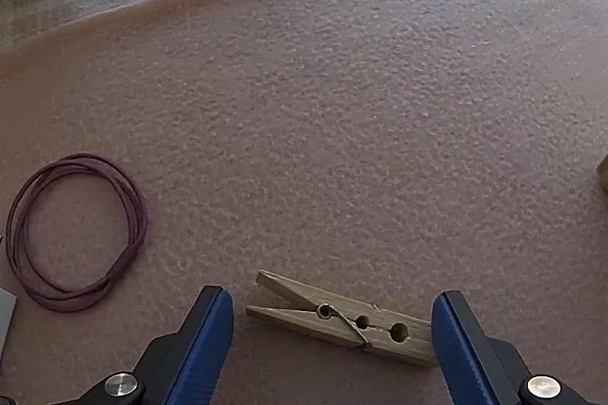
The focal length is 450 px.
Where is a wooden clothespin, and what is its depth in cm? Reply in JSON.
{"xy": [323, 314], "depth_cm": 12.3}
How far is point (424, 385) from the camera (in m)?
0.13
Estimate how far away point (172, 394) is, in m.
0.07
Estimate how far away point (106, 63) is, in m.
0.17
